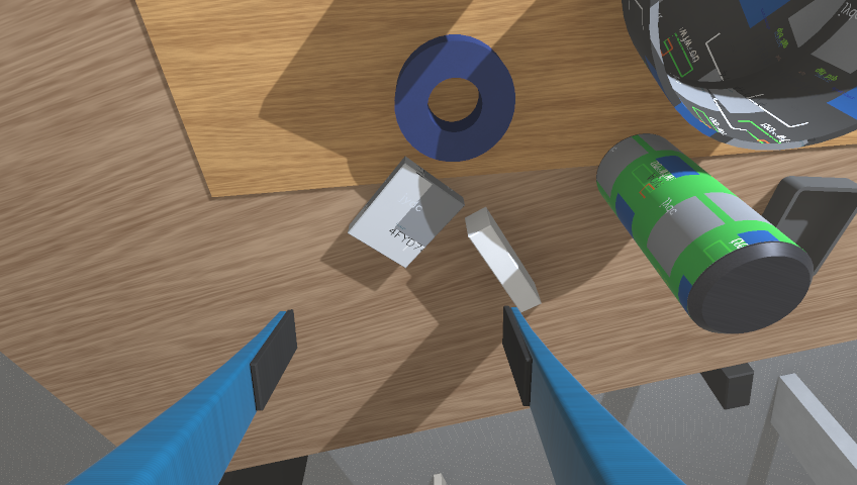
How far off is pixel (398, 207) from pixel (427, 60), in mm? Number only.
99

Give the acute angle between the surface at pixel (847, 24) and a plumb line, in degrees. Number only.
12

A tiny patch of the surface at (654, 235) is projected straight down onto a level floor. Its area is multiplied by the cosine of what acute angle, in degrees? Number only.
90

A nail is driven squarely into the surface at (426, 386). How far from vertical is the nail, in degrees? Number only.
0

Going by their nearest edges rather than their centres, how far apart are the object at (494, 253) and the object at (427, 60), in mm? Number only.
48

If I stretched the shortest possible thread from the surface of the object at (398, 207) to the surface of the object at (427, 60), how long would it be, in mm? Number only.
14

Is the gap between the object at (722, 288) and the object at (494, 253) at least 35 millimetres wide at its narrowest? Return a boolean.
True

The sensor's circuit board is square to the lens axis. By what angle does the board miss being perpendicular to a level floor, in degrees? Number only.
56

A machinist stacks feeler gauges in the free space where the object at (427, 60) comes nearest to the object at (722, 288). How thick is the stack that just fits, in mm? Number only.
73

